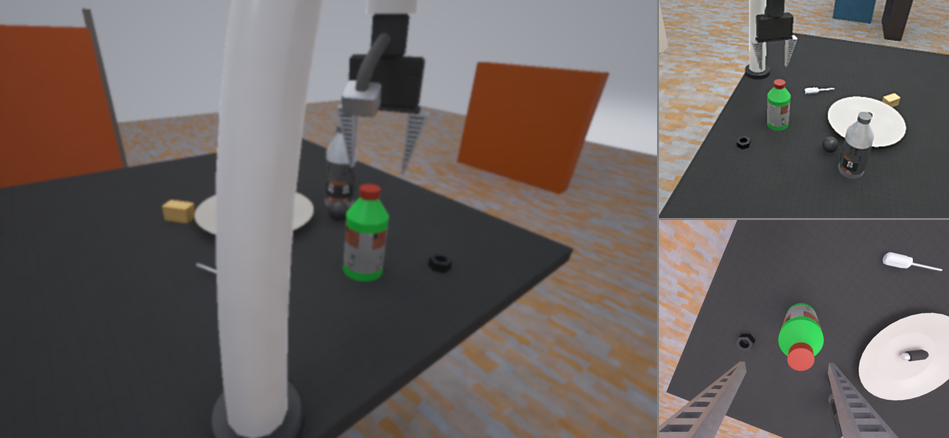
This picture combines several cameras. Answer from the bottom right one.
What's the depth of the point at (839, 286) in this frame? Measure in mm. 259 mm
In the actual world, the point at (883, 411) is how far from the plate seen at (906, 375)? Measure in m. 0.140 m
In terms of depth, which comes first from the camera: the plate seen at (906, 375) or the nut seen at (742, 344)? The nut
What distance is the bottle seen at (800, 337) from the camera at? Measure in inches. 6.4 in
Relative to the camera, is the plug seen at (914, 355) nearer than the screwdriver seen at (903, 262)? No
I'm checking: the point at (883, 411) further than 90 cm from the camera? No
